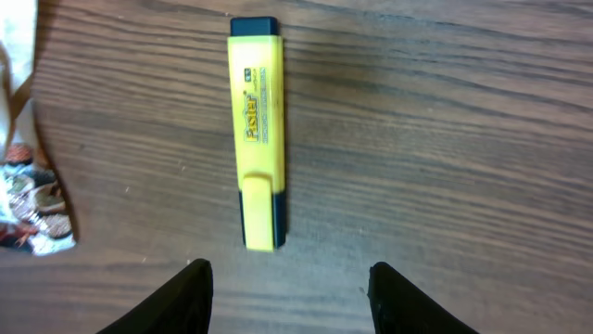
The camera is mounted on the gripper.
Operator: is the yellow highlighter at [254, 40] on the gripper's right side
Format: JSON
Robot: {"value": false}
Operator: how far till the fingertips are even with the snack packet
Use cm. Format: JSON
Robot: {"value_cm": 8.3}
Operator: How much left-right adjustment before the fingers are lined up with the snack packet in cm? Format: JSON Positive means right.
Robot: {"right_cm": -16.4}
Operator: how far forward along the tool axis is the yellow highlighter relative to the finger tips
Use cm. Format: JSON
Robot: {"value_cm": 7.1}
